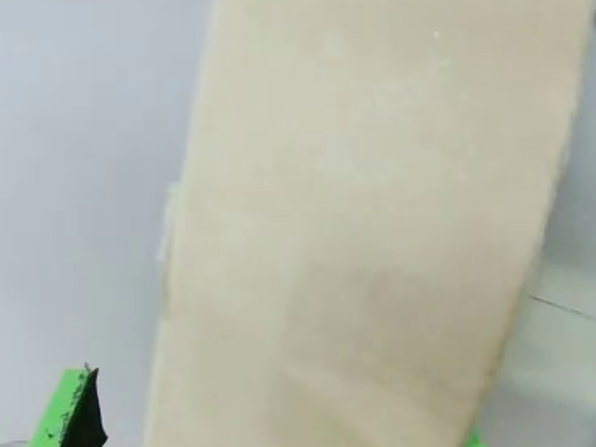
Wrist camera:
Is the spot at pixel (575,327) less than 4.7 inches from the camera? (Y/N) N
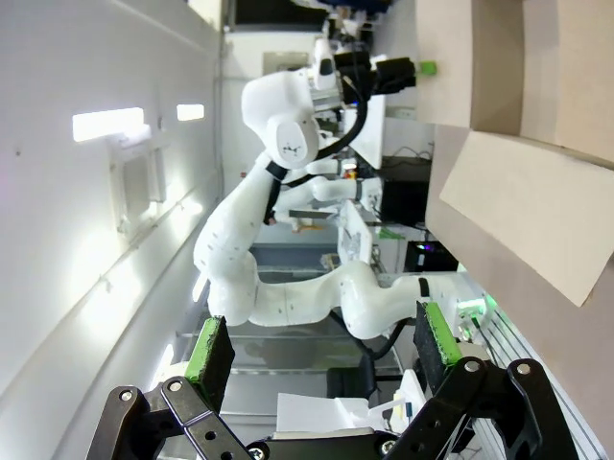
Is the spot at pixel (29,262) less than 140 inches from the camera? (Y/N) Y
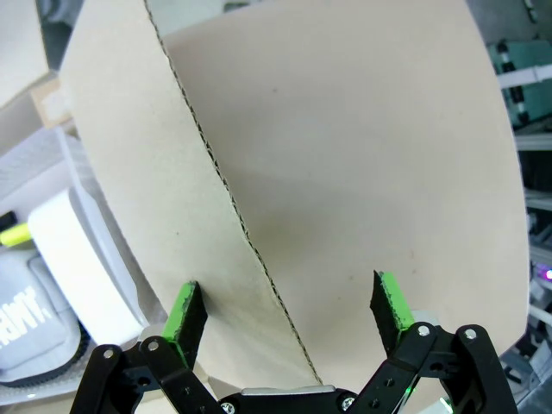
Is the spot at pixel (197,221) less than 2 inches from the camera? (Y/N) N
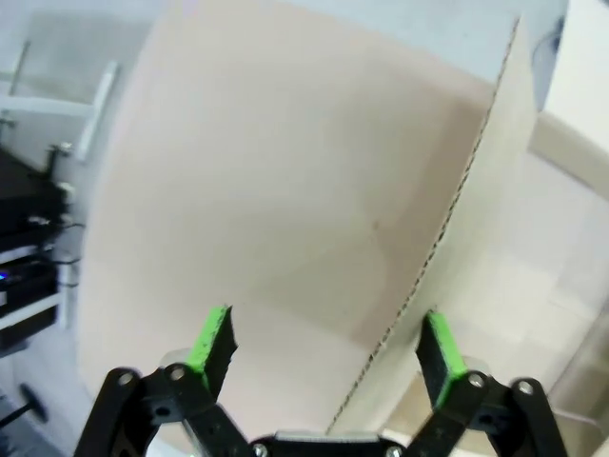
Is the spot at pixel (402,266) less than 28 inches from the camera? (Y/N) Y
